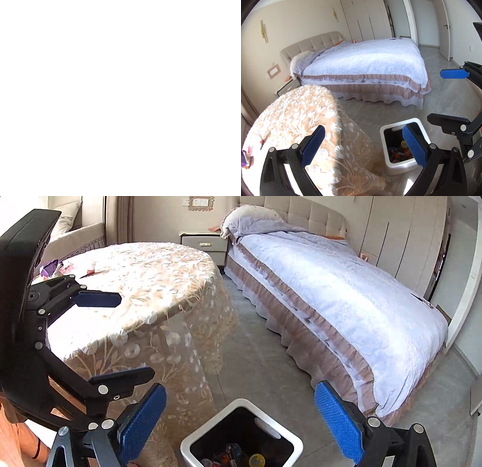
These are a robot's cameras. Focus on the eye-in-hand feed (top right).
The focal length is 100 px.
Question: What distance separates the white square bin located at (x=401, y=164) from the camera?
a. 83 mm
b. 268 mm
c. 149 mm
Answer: b.

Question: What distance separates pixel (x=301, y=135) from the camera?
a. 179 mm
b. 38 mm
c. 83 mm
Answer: a.

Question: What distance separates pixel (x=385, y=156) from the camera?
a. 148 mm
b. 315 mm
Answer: b.

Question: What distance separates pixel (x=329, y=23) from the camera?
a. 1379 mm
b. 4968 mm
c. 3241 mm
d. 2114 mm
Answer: d.

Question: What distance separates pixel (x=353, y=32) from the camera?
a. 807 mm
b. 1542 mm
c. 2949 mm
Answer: c.

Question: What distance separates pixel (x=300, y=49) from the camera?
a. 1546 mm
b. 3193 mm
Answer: a.

